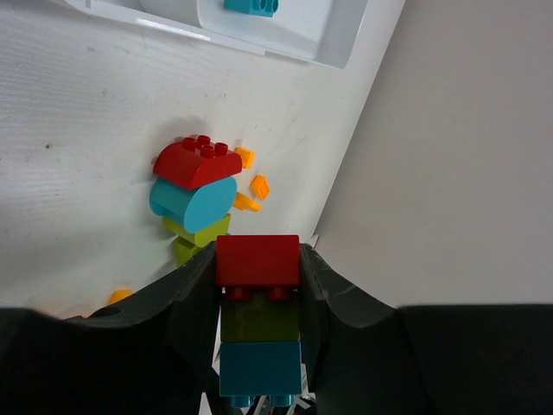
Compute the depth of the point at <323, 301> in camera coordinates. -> roughly 82 millimeters
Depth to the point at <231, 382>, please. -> roughly 129 millimeters
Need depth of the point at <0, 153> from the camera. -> roughly 139 millimeters
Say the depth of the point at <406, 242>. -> roughly 749 millimeters
